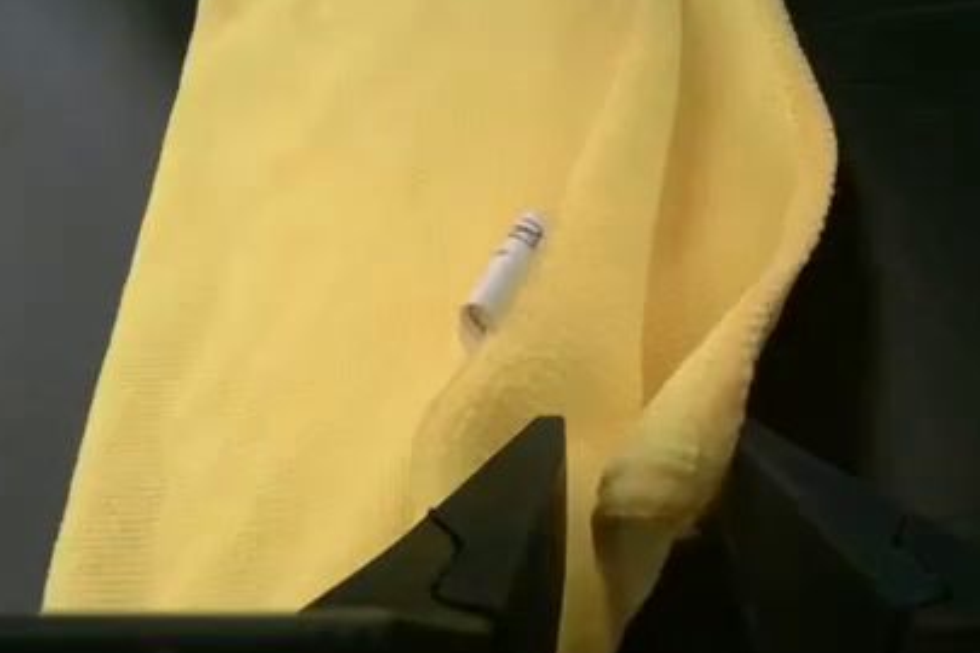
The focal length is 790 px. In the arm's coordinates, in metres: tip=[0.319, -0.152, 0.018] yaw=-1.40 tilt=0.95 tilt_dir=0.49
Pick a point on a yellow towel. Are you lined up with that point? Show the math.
Yellow towel: pixel (494, 47)
Spot straight below the gripper: (645, 456)
Gap right in the image ≈ -0.048 m
Gap up in the image ≈ 0.136 m
Image right, in the arm's axes = (cos(yaw), sin(yaw)) = (cos(-1.40), sin(-1.40)) = (0.170, -0.985)
Image up, in the arm's axes = (-sin(yaw), cos(yaw)) = (0.985, 0.170)
Move = gap right × image right + gap up × image up = -0.048 × (0.170, -0.985) + 0.136 × (0.985, 0.170) = (0.126, 0.070) m
New position = tip + move = (0.319, -0.152) + (0.126, 0.070) = (0.445, -0.082) m
Distance to move = √(0.126² + 0.070²) = 0.144 m
Lined up (within 0.02 m)? 0.144 ≥ 0.02, so no
